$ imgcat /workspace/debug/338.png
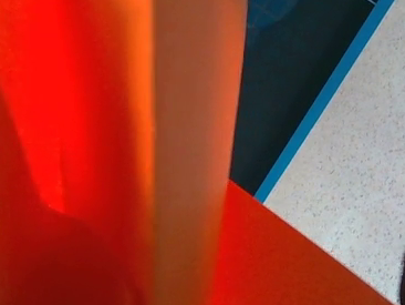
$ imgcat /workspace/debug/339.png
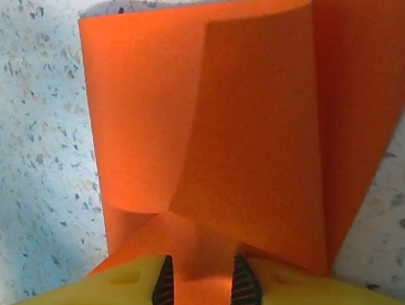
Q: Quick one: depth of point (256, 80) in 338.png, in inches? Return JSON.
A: {"estimate_in": 30.6}
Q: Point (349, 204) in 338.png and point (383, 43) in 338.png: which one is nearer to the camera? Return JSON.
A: {"estimate": "point (349, 204) in 338.png"}
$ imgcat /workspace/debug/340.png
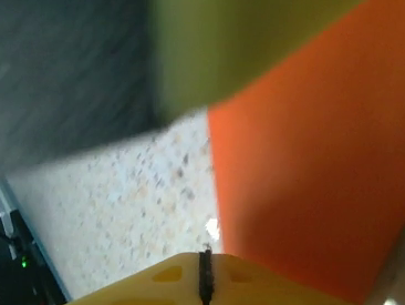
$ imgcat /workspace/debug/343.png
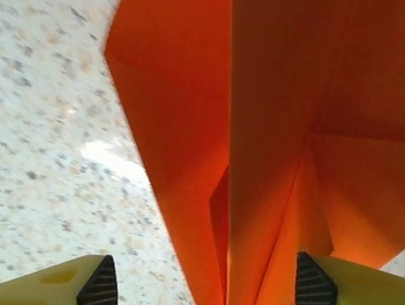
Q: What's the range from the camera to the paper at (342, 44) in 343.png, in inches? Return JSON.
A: {"estimate_in": 4.0}
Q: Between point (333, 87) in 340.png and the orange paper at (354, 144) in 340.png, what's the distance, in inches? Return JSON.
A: {"estimate_in": 0.4}
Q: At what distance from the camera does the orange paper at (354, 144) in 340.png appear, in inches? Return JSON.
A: {"estimate_in": 2.5}
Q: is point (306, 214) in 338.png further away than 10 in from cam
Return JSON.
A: {"estimate": true}
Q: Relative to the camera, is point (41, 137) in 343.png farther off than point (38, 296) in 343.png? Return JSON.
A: {"estimate": true}
